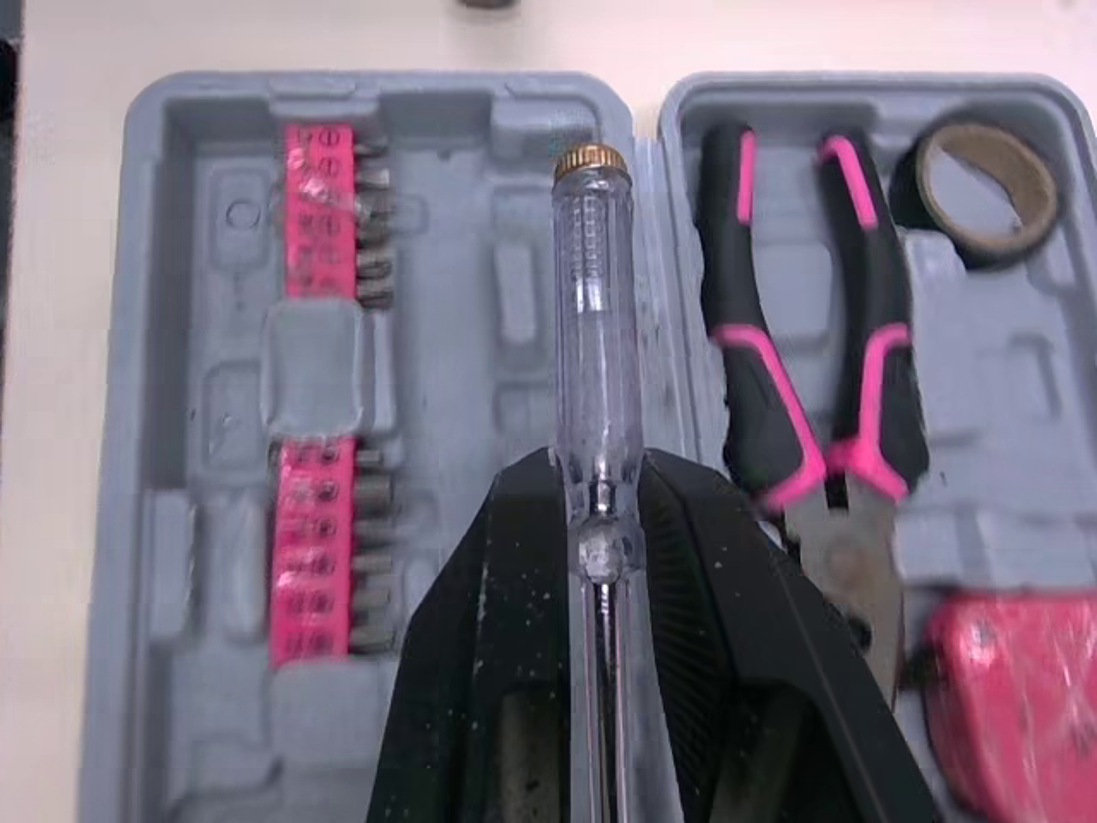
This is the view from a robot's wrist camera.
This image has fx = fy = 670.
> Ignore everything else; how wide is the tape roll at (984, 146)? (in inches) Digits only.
1.7
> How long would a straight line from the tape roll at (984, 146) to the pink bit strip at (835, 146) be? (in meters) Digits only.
0.047
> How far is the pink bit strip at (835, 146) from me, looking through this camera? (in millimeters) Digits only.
174
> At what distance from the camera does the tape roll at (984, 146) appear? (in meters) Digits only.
0.184
